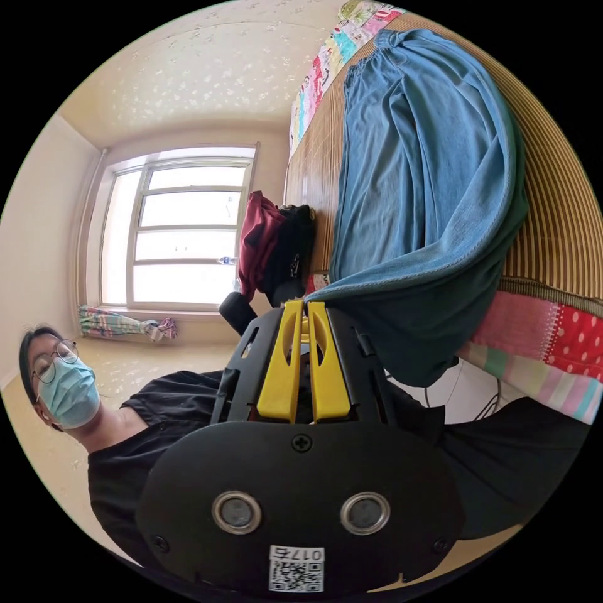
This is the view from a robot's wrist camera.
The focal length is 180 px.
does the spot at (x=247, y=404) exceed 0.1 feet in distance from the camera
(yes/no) Yes.
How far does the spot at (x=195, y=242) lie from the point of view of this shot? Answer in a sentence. The spot at (x=195, y=242) lies at roughly 5.2 feet from the camera.
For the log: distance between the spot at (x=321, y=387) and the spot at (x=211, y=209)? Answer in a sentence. The 3D distance between the spot at (x=321, y=387) and the spot at (x=211, y=209) comes to 6.9 feet.
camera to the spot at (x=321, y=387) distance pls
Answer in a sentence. The spot at (x=321, y=387) lies at roughly 0.2 feet from the camera.
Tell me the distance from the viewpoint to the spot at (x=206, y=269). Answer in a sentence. The spot at (x=206, y=269) is at a depth of 5.5 feet.
